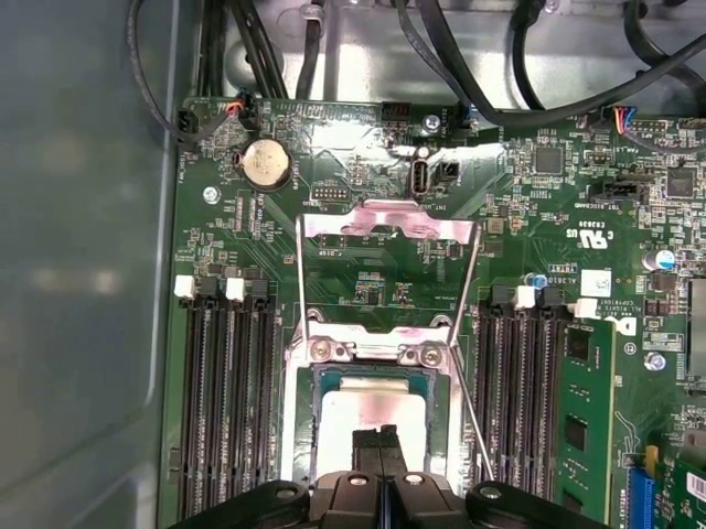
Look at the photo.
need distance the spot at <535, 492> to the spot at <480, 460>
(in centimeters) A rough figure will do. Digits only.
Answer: 3
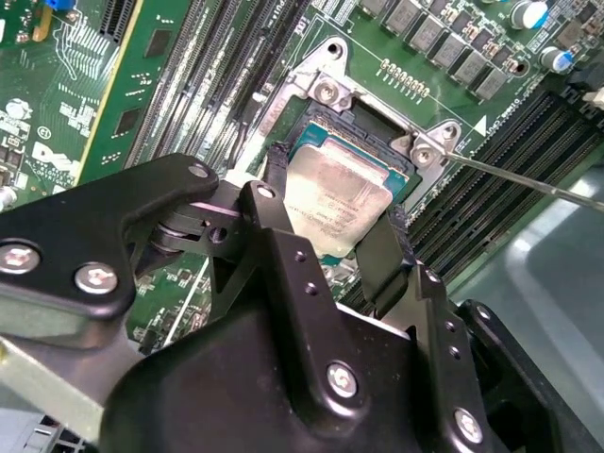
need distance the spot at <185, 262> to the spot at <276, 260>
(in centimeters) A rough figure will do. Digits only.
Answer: 12
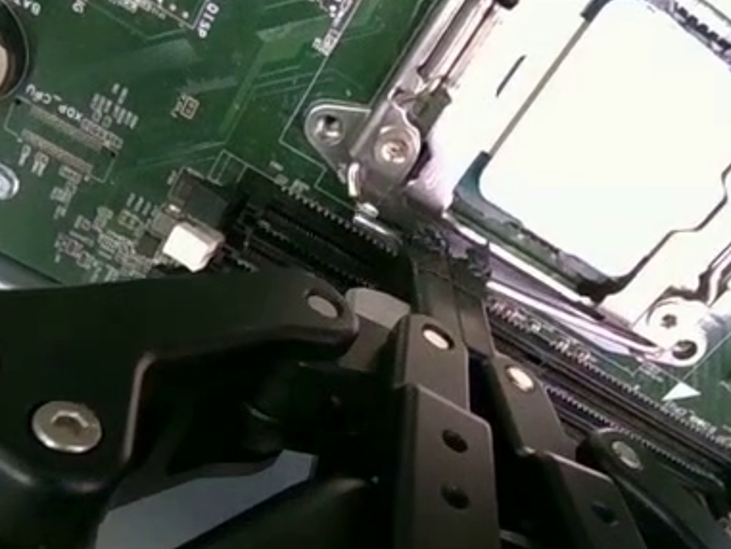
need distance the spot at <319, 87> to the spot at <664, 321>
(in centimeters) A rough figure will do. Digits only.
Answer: 9
